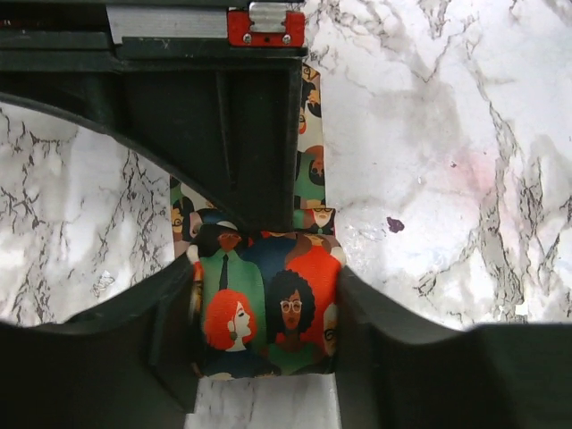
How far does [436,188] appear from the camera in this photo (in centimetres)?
18.6

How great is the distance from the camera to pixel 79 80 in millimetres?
103

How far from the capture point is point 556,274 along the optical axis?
18.1cm

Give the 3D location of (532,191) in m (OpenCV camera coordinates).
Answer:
(0.135, -0.015, 0.192)

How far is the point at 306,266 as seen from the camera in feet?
0.36

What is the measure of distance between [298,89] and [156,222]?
0.320ft

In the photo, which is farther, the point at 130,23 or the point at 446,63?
the point at 446,63

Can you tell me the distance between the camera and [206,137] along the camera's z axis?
4.82 inches

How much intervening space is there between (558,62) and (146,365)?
0.903 ft

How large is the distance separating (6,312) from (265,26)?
0.16 m

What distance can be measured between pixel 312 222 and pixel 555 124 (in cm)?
16.3

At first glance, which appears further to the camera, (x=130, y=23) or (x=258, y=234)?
(x=258, y=234)

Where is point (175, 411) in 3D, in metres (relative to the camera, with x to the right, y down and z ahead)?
(-0.029, 0.050, 0.090)

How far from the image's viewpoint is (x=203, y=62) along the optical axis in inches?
3.67

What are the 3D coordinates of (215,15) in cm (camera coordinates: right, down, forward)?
(-1.8, -5.1, 8.6)

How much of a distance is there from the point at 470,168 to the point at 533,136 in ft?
0.15

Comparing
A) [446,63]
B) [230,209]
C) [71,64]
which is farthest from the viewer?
[446,63]

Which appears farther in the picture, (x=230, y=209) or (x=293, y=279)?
(x=230, y=209)

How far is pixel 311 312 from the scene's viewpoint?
104 mm

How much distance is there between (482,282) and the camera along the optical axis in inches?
6.93

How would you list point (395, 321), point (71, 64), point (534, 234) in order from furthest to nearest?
point (534, 234), point (71, 64), point (395, 321)

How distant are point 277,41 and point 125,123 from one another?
5.8 cm

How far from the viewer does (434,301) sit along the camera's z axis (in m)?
0.17
